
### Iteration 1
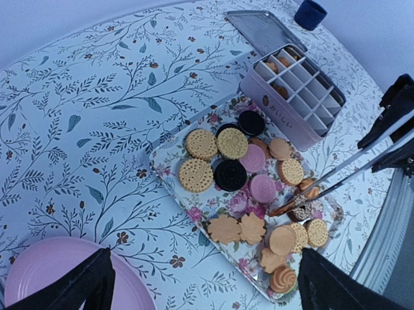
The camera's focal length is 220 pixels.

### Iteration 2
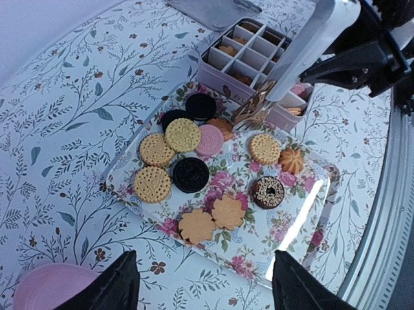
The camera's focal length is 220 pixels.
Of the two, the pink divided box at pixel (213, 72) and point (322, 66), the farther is the pink divided box at pixel (213, 72).
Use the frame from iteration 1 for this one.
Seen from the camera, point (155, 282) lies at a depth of 23.8 cm.
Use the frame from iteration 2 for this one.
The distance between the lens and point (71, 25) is 38.8 cm.
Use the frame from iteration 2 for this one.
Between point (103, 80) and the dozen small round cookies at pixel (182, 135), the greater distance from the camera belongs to point (103, 80).
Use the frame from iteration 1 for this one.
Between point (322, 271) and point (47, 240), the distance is 26.9 cm.
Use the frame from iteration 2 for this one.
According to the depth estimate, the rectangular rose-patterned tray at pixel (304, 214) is 28.9 cm from the camera.
